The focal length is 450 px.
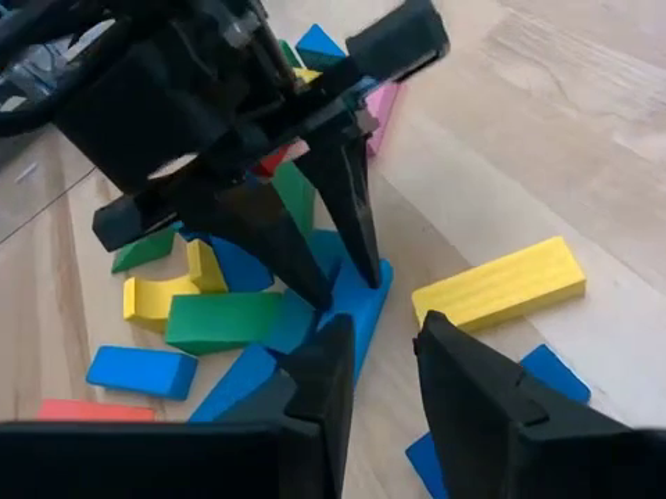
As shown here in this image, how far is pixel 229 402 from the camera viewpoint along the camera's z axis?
231 millimetres

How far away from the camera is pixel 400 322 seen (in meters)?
0.223

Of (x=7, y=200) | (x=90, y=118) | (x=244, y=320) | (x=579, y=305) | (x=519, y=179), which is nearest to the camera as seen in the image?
(x=90, y=118)

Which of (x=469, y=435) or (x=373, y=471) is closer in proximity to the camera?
(x=469, y=435)

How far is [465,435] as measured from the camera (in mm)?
75

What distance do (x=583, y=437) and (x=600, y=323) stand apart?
6.35 inches

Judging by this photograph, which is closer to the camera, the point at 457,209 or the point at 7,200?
the point at 457,209

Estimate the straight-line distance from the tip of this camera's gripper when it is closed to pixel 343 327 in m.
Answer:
0.019

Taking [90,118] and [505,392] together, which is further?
[90,118]

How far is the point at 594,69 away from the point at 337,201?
0.168m

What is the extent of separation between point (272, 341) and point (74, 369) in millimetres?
174

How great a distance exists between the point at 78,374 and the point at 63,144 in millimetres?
306

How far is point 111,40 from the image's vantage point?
5.12 inches

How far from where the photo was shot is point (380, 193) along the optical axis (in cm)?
26.8

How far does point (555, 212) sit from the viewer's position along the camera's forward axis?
0.698 ft

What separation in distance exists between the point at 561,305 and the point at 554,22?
0.606 ft

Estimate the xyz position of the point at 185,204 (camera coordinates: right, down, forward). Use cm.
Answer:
(-6.4, -2.0, 19.9)

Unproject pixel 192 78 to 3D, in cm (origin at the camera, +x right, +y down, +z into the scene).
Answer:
(-4.0, -4.9, 12.9)

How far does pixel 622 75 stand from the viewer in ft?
0.759

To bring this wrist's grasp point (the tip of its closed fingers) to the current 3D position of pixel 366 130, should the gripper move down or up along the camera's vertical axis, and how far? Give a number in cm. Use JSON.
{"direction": "up", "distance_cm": 6.9}

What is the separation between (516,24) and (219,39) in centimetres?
22.3

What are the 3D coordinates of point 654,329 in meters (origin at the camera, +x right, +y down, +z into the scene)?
(0.127, 0.031, 0.171)

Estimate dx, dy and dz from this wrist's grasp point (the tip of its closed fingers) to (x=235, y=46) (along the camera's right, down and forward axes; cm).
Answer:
(-4.7, -8.7, 4.3)

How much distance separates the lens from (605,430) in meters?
0.055

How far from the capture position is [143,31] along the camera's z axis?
0.420 feet

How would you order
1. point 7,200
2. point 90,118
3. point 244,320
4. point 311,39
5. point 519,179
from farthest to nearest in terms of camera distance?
1. point 7,200
2. point 311,39
3. point 244,320
4. point 519,179
5. point 90,118

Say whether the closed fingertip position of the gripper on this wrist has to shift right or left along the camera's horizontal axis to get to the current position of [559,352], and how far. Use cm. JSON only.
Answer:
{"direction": "right", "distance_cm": 8.0}
